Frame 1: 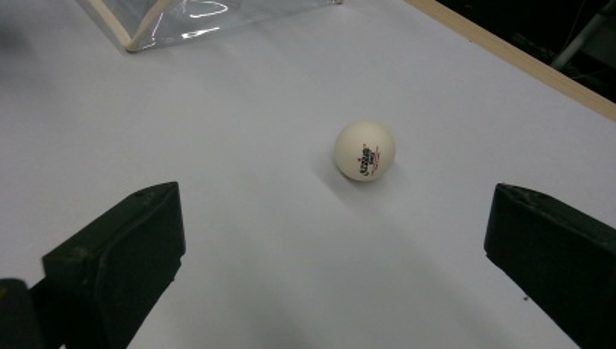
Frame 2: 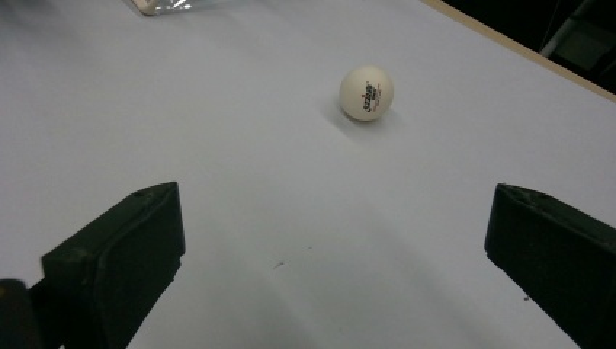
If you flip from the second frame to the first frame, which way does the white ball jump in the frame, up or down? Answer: down
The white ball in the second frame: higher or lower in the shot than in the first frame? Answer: higher
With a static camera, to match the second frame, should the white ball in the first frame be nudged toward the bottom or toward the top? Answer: toward the top
